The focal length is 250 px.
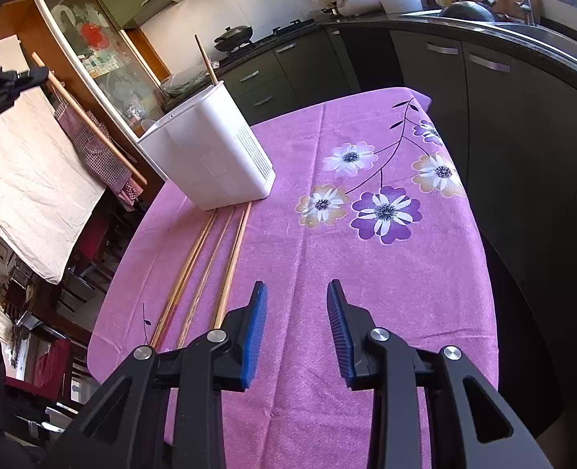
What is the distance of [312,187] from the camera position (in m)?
0.304

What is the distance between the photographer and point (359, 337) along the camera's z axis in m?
0.080

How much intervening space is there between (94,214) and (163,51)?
154.9cm

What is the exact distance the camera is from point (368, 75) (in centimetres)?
113.4

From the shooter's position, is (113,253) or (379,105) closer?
(379,105)

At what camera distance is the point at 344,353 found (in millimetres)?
77

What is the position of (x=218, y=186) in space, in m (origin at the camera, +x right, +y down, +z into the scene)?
(-0.097, -0.066, 0.327)

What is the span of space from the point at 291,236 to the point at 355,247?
0.245 ft

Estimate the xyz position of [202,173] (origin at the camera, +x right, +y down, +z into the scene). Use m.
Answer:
(-0.115, -0.080, 0.309)

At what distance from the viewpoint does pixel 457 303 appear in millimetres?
152

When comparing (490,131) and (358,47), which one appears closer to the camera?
(490,131)

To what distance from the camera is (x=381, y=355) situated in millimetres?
71

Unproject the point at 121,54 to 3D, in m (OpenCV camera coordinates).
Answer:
(-1.217, -1.285, 1.102)

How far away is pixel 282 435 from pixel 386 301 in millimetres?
139

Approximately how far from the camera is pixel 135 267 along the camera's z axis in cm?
39.8

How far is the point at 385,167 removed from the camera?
27.0cm

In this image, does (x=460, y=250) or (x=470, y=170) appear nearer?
(x=460, y=250)

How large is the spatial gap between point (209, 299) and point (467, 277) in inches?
10.36

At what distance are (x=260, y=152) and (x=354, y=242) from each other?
0.579 feet

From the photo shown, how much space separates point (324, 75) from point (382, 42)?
88.7 centimetres

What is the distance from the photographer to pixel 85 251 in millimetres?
1371

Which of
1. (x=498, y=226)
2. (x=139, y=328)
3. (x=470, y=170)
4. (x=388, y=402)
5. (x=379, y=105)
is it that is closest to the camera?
(x=388, y=402)

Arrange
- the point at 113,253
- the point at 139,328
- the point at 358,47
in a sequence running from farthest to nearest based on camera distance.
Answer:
the point at 113,253 > the point at 358,47 > the point at 139,328
